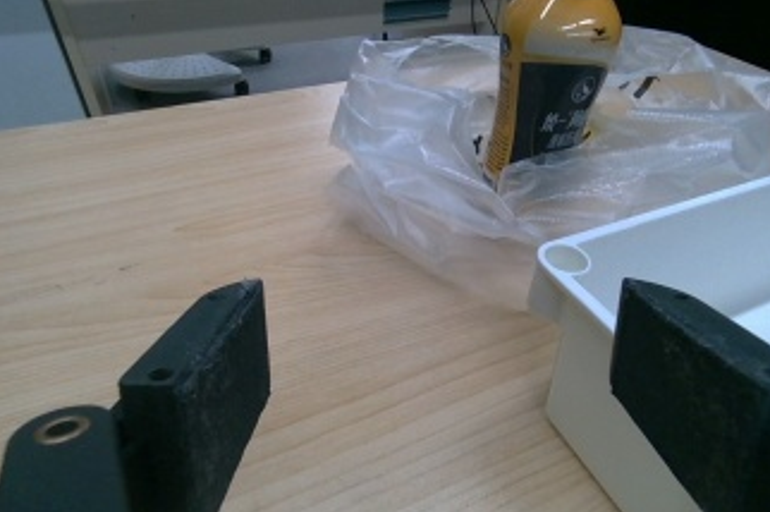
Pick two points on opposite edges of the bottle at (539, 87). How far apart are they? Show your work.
Actual span ≈ 4.8 cm
Opposite edges: (501, 83), (596, 95)
Span in pixels = √((596 − 501)² + (95 − 83)²) = 96 px
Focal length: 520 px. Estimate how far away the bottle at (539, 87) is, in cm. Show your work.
Depth = focal length × actual span ÷ span in pixels = 520 × 4.8 ÷ 96 = 26.0 cm
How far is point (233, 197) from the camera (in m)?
0.348
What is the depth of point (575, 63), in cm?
24.4
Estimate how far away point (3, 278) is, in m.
0.285
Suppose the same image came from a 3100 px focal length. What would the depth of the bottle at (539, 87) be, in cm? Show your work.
Depth = focal length × actual span ÷ span in pixels = 3100 × 4.8 ÷ 96 = 155.0 cm
